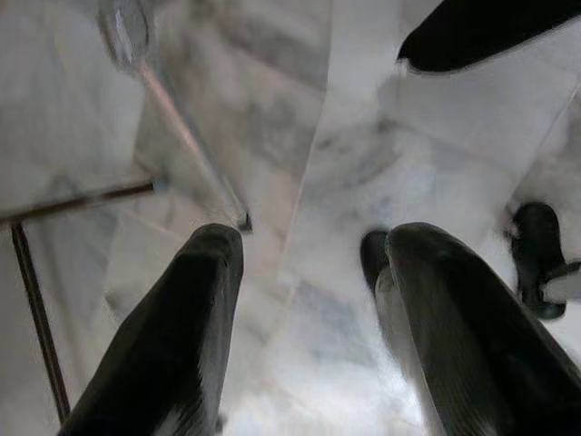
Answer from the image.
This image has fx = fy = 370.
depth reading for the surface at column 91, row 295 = 0.702 meters
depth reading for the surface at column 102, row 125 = 0.672 meters
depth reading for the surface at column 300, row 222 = 0.642 meters
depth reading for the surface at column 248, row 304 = 0.664 meters
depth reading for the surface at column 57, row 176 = 0.700 meters
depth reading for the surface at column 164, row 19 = 0.633 meters
